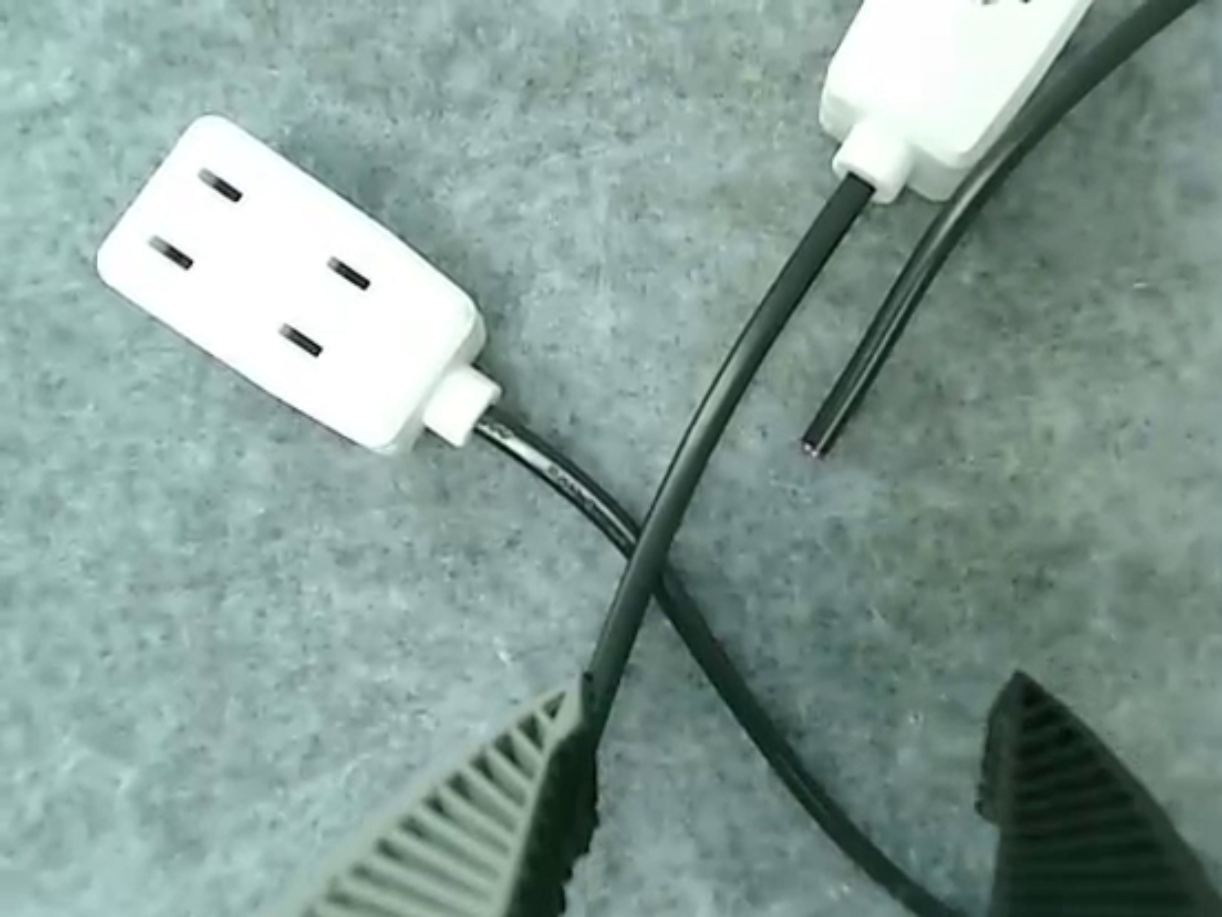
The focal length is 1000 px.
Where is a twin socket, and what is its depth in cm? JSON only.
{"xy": [291, 275], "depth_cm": 12.3}
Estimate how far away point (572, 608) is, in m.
0.135
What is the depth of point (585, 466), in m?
0.137
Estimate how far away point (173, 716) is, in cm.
13.3
